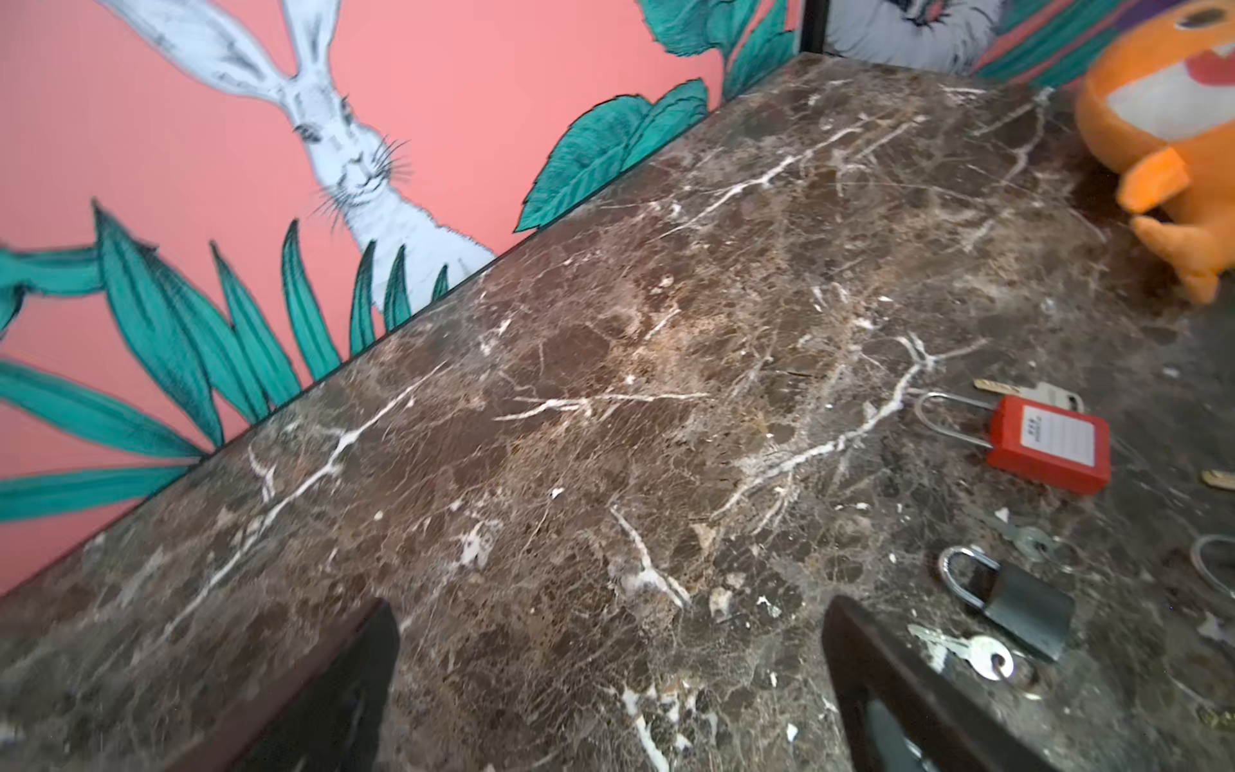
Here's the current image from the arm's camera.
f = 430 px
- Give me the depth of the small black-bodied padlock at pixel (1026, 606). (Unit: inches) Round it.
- 8 in from the camera.
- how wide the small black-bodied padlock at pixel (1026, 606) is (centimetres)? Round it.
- Somewhere near 3 cm.
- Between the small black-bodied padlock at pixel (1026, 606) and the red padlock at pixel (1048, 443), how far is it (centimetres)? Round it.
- About 9 cm apart.
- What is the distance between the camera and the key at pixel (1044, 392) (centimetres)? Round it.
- I'd estimate 27 cm.
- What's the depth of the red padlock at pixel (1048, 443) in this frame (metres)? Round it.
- About 0.24 m from the camera.
